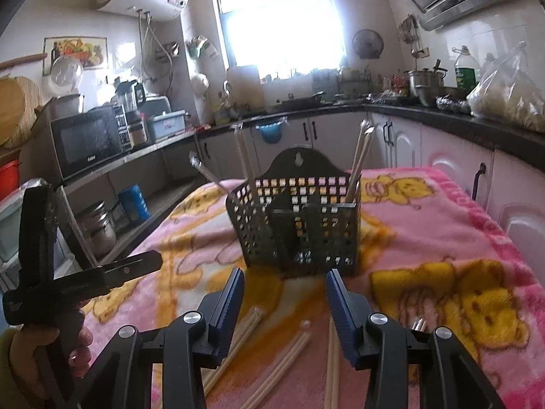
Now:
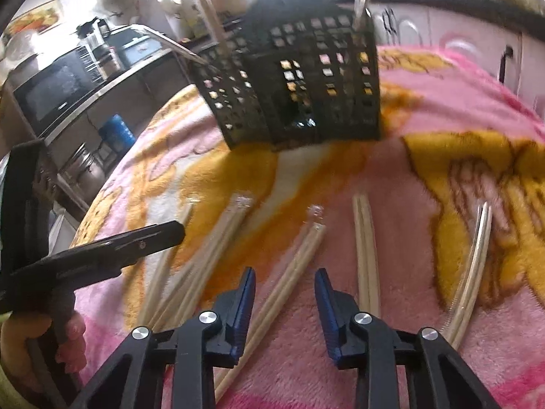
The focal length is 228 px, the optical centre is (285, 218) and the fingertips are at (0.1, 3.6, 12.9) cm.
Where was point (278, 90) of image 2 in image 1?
[289, 235]
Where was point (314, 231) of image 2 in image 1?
[303, 337]
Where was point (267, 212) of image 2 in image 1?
[273, 322]
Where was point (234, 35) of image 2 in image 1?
[260, 176]
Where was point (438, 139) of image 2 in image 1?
[396, 275]
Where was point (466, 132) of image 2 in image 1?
[419, 267]
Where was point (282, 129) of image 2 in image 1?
[289, 262]
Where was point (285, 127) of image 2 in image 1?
[291, 261]
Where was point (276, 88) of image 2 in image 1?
[288, 232]
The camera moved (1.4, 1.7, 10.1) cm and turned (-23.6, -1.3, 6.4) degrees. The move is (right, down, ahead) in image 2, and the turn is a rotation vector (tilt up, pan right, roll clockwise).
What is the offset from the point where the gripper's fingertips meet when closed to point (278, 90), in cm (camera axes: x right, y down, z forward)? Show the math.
Same point in image 1: (289, 235)
Lens distortion: too large to triangulate
Depth ≈ 18.2 cm
Right of the camera ≈ -0.7 cm
Down from the camera ≈ -11.6 cm
Offset = (right, down, depth) - fingertips = (-0.7, -11.6, 18.2) - (0.1, 3.6, 12.9) = (-0.8, -15.2, 5.3) cm
If I closed now, would that point be between the fingertips? no
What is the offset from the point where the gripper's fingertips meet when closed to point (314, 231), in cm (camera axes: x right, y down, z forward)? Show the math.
Same point in image 1: (303, 337)
Lens distortion: too large to triangulate
Depth ≈ 15.2 cm
Right of the camera = (x - centre x) * depth / focal length = (314 - 285) * 15.2 / 228 = 1.9 cm
Down from the camera = (y - centre y) * depth / focal length = (231 - 218) * 15.2 / 228 = 0.9 cm
Offset = (right, down, depth) - fingertips = (1.9, 0.9, 15.2) - (0.1, 3.6, 12.9) = (1.8, -2.7, 2.3) cm
If I closed now, would that point be between the fingertips? no
